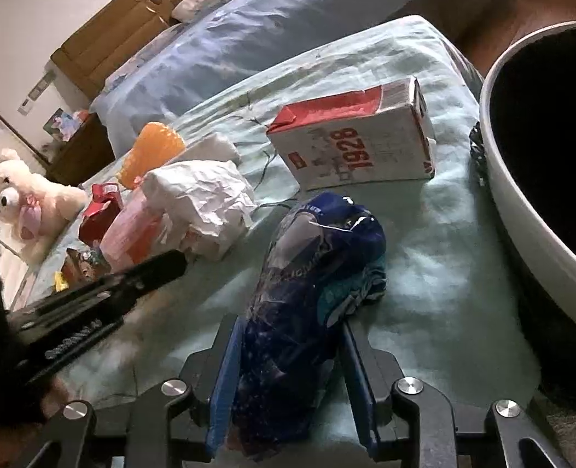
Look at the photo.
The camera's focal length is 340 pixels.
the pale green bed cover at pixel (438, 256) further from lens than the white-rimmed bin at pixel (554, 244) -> Yes
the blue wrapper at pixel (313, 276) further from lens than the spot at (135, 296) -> No
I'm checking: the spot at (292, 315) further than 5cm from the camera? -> Yes
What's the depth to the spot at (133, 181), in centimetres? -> 32.3
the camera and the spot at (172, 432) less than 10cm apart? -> Yes
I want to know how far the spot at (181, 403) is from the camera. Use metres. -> 0.072
